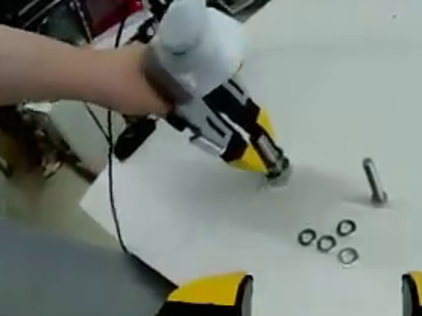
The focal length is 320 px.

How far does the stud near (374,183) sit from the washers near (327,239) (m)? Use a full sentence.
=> As the crow flies, the washers near (327,239) to the stud near (374,183) is 0.071 meters.
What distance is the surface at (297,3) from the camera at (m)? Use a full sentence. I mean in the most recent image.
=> The surface at (297,3) has a depth from the camera of 0.841 meters.
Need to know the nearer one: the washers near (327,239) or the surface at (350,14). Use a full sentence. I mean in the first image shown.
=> In the comparison between the washers near (327,239) and the surface at (350,14), the closer to the camera is the washers near (327,239).
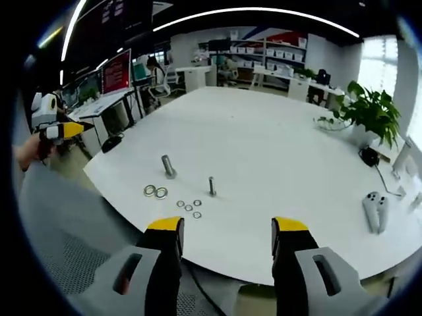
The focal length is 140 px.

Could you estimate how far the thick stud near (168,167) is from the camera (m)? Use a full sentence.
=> From the lens, the thick stud near (168,167) is about 0.339 meters away.
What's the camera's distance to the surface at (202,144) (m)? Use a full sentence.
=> In camera coordinates, the surface at (202,144) has a depth of 0.475 meters.
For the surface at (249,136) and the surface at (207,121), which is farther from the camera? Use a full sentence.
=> Between the surface at (249,136) and the surface at (207,121), the greater distance from the camera belongs to the surface at (207,121).
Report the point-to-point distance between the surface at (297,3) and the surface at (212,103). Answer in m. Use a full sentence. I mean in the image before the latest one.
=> The Euclidean distance from the surface at (297,3) to the surface at (212,103) measures 0.680 meters.
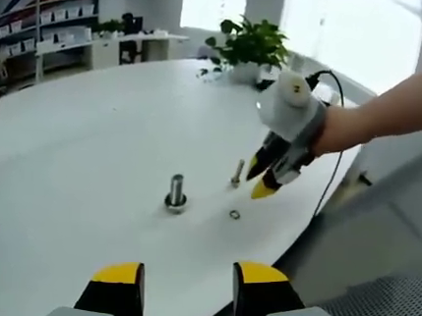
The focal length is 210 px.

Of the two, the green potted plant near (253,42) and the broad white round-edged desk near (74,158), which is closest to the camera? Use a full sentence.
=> Measured from the camera, the closer of the green potted plant near (253,42) and the broad white round-edged desk near (74,158) is the broad white round-edged desk.
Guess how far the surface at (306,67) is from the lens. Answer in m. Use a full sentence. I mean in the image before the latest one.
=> The distance between the camera and the surface at (306,67) comes out to 3.632 meters.
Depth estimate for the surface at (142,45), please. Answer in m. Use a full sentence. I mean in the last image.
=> The depth of the surface at (142,45) is 3.656 meters.
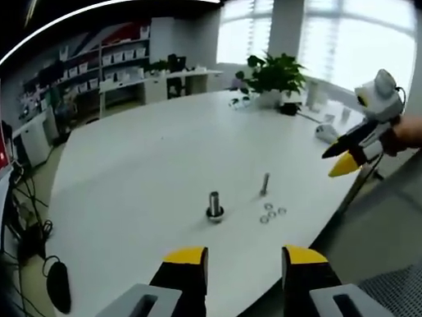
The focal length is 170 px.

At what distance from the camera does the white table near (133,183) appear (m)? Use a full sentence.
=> The white table near (133,183) has a depth from the camera of 0.440 meters.
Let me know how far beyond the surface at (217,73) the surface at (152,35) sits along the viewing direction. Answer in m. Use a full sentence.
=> With the surface at (217,73) set to zero depth, the surface at (152,35) sits at 0.743 meters.
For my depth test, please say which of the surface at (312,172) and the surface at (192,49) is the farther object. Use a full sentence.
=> Of the surface at (312,172) and the surface at (192,49), the one farther from the camera is the surface at (192,49).
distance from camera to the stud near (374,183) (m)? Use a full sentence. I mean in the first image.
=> The stud near (374,183) lies at roughly 0.260 meters from the camera.
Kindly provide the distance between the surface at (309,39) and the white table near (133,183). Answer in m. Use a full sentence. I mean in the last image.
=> In the real scene, the surface at (309,39) and the white table near (133,183) are separated by 2.965 meters, point to point.
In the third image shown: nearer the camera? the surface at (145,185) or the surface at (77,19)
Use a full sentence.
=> Between the surface at (145,185) and the surface at (77,19), the one closer to the camera is the surface at (145,185).
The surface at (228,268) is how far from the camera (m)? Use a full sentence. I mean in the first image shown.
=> The distance between the camera and the surface at (228,268) comes out to 0.330 meters.
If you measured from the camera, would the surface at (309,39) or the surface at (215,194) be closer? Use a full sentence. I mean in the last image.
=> Checking the surface at (309,39) against the surface at (215,194), the one with less depth is the surface at (215,194).
